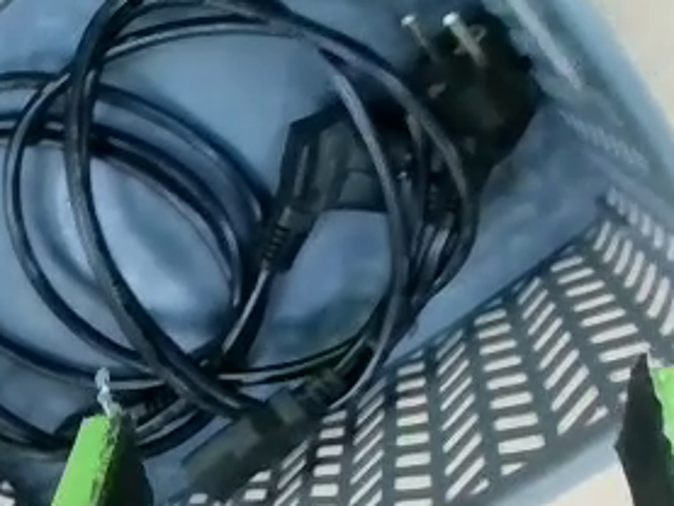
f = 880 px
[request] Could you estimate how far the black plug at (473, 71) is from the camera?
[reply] That's 0.274 metres.
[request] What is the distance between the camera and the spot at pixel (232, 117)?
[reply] Its depth is about 0.318 metres.
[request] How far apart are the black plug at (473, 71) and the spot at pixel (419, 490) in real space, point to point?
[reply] Around 0.128 metres, point to point.
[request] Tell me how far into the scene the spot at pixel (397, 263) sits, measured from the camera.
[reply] Around 0.284 metres.
